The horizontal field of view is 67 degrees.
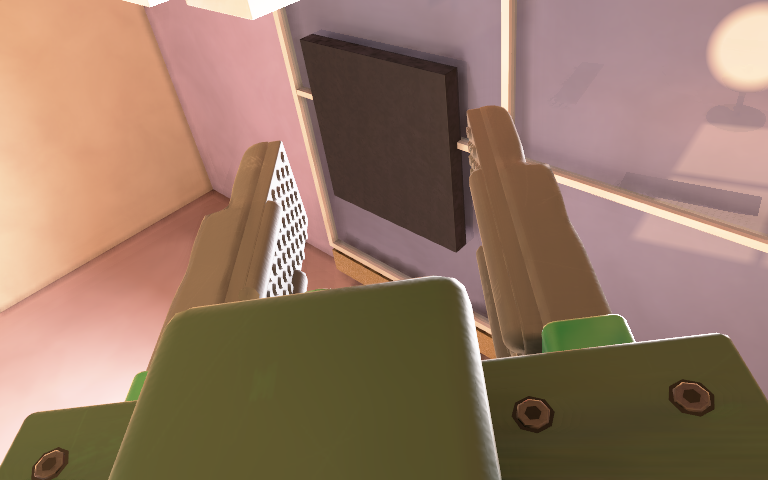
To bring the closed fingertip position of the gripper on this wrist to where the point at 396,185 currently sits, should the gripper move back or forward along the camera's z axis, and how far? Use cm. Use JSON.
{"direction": "forward", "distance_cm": 192.6}

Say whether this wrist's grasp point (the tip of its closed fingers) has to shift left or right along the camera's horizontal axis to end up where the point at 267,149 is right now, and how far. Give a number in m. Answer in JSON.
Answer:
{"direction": "left", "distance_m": 0.029}

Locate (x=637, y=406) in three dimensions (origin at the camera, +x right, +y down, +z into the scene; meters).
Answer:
(0.029, 0.019, 0.066)

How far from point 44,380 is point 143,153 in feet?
4.347

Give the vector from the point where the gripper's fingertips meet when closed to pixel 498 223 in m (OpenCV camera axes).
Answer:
(0.022, 0.016, -0.047)

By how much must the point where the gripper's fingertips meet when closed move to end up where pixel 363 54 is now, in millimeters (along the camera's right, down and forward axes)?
(-65, -570, 1672)

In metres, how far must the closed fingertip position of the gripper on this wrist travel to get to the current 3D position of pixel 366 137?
1.928

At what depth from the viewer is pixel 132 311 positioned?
290.6cm

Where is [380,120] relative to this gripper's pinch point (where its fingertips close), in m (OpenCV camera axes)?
(-0.011, -0.384, 1.788)

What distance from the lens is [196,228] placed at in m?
3.398

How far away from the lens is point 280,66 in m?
2.403

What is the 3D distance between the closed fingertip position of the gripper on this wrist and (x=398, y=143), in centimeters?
181.4

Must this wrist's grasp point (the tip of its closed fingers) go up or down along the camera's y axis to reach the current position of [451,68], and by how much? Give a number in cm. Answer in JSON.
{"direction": "up", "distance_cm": 47.5}

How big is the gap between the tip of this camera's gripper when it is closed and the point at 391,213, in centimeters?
205.0

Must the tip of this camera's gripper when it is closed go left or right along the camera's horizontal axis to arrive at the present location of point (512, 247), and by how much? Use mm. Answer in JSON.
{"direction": "right", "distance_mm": 24}

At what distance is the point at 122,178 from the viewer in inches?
127.89

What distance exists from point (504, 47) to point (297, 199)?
145.9 cm

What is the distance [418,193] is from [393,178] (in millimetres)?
118

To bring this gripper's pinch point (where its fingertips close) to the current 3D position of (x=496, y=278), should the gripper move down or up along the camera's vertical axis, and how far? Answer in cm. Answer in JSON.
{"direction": "down", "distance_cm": 2.6}

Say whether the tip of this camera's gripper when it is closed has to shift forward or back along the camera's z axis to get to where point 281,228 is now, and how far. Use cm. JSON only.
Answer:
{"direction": "back", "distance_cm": 2.1}
